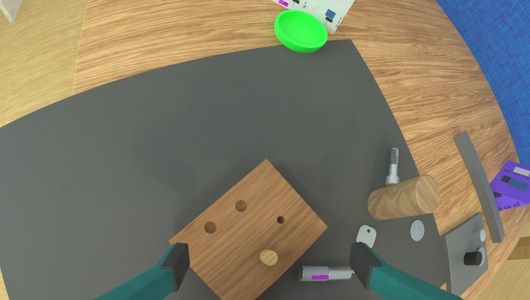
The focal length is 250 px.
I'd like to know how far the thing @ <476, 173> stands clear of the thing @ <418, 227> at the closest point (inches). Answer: 5.9 inches.
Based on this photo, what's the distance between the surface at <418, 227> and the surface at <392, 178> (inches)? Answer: 3.0 inches.
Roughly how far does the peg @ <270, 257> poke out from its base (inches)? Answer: 0.4 inches.
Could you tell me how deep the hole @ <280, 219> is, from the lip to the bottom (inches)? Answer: 0.3 inches.
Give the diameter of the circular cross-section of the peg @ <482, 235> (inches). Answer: 0.7 inches.
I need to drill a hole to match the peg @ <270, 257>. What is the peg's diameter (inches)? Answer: 0.5 inches.
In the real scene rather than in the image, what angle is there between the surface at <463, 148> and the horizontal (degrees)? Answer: 90°.
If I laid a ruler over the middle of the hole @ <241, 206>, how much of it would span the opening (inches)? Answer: 0.4 inches.
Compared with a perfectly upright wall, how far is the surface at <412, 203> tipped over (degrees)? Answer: 0°.
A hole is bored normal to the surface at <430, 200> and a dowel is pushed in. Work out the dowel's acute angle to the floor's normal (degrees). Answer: 0°.
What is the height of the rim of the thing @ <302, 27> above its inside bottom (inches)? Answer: 0.4 inches.
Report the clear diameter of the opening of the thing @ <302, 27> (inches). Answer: 2.5 inches.
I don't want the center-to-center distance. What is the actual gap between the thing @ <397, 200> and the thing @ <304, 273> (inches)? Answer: 2.3 inches.
